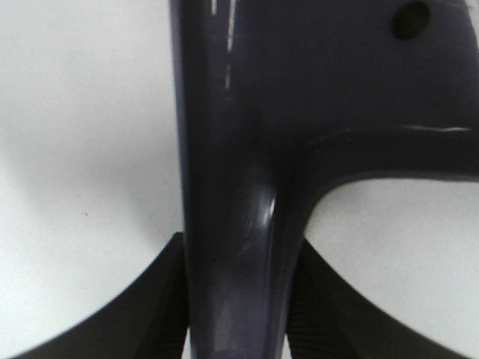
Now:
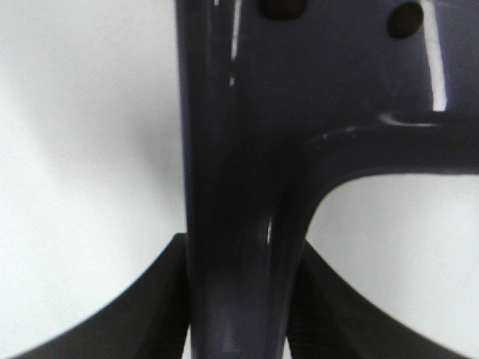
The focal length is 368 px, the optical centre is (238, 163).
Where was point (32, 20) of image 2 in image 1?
out of view
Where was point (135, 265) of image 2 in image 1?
[15, 335]
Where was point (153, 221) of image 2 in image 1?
[12, 291]
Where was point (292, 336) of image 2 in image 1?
on the gripper
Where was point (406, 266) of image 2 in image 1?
hidden
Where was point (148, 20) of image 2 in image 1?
out of view
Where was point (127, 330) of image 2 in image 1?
on the gripper
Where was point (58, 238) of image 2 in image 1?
out of view
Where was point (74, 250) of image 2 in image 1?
out of view
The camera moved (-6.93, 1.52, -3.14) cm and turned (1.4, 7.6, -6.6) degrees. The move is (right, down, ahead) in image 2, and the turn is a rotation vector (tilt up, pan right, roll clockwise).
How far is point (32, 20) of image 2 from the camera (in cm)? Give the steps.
Same point in image 1: out of view, so can't triangulate
Depth by eye ~ 12.1 cm
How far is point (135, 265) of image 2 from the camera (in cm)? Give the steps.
Same point in image 1: (15, 335)
Lens distortion: small
Corrected for the turn = (15, 335) rotated by (-1.4, -7.6, 6.6) degrees = (-83, 331)
Disparity in x = -83 - 135 = -218 px
Pixels from centre = -83 - 238 = -321 px
Depth = (focal length * move right - pixels from centre * move ahead) / disparity = (368 * (-6.93) - (-321) * (-3.14)) / (-218) = (-2550.24 - 1007.94) / (-218) = -3558.18 / (-218) = 16.3 cm
